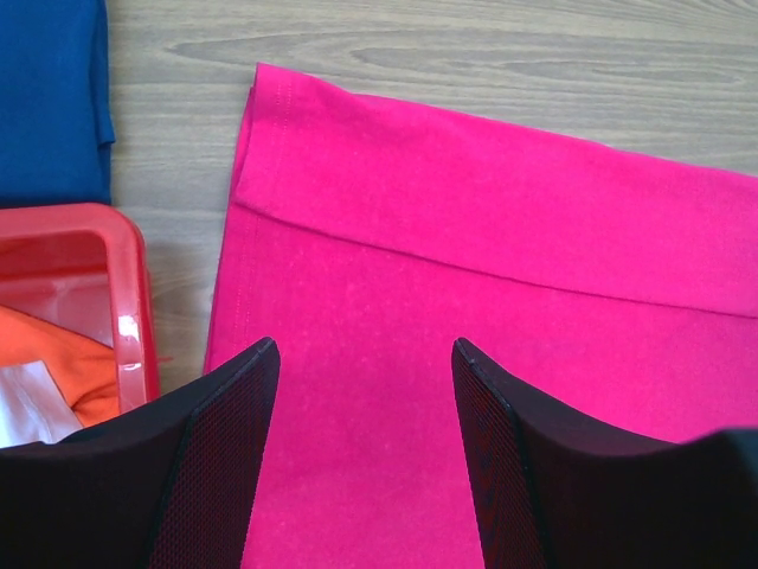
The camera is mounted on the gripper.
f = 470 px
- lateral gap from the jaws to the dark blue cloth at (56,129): 17.8cm to the left
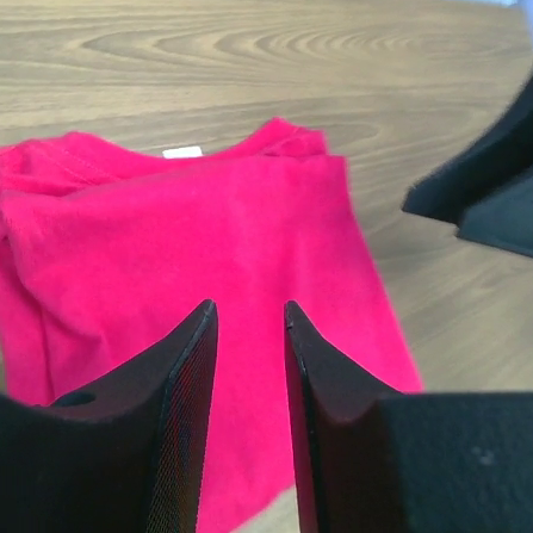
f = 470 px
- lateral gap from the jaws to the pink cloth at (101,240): 8.0cm to the left
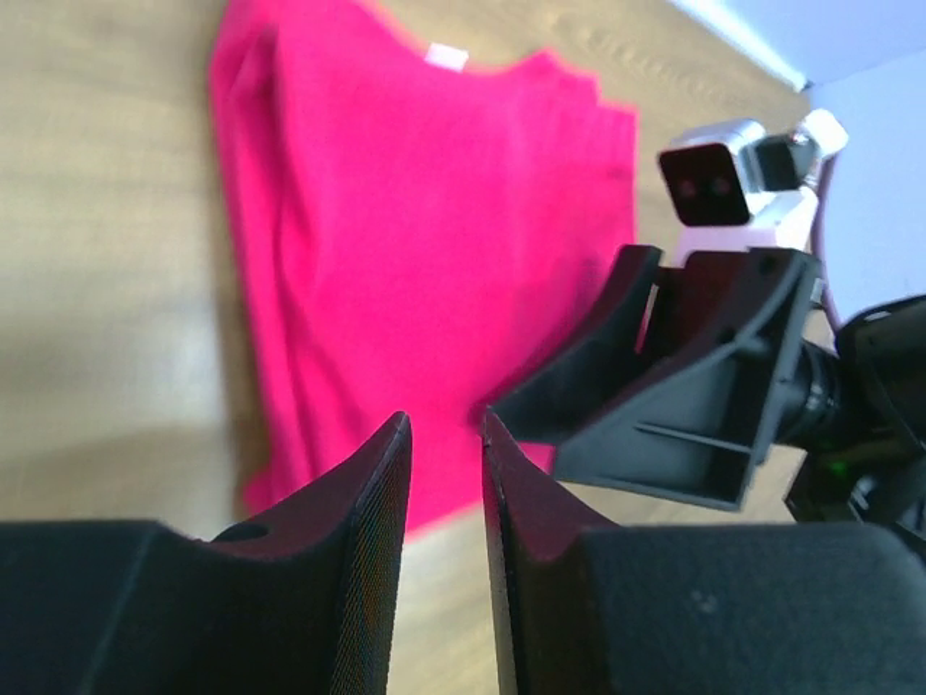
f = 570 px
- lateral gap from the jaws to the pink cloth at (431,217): 0.9cm to the left
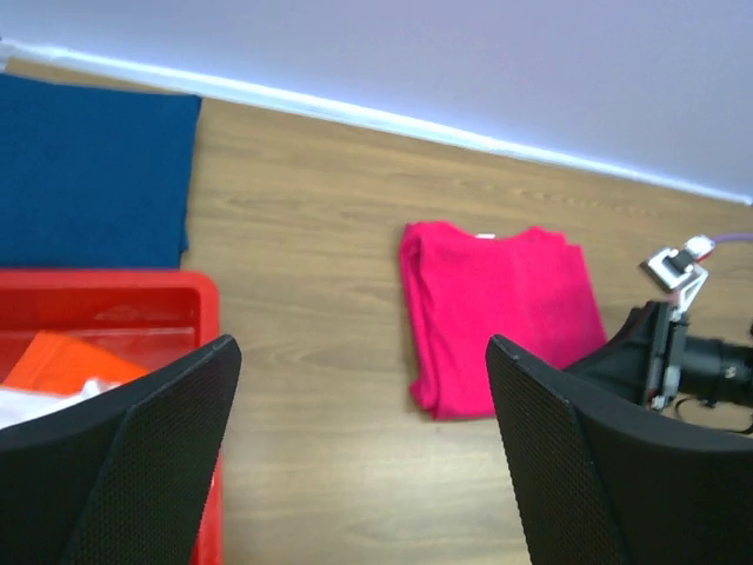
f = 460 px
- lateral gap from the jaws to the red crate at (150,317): 18.2cm to the left
